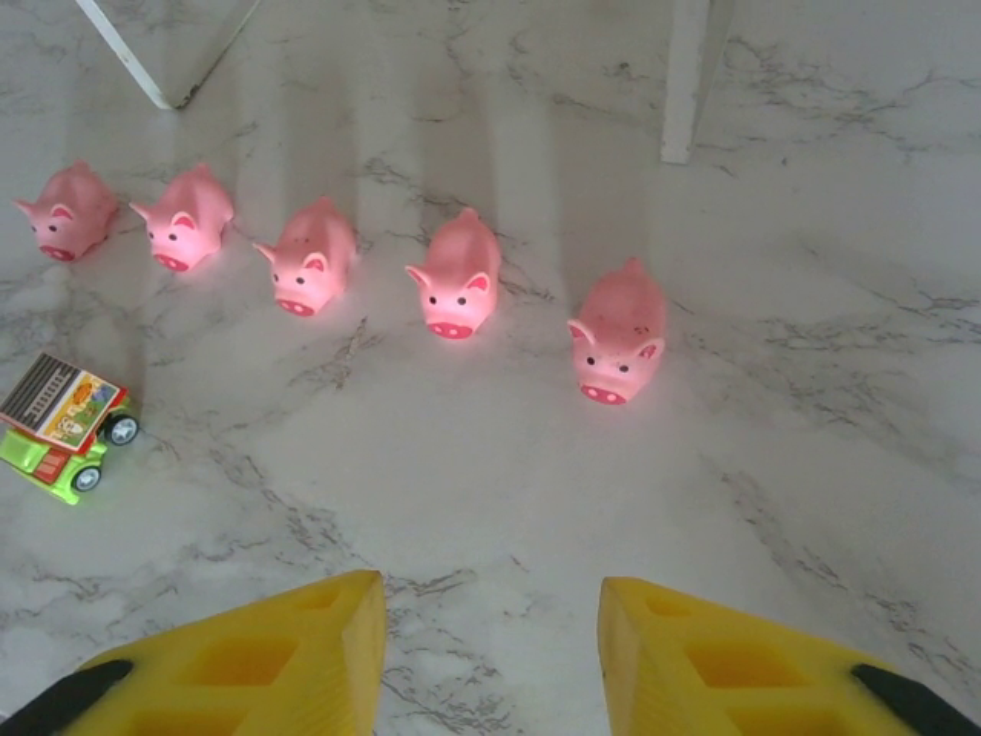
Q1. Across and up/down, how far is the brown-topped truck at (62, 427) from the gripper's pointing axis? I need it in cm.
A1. 16.2 cm left, 4.0 cm down

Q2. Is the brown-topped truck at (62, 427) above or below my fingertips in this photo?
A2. above

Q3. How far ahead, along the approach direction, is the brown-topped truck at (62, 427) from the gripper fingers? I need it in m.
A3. 0.123 m

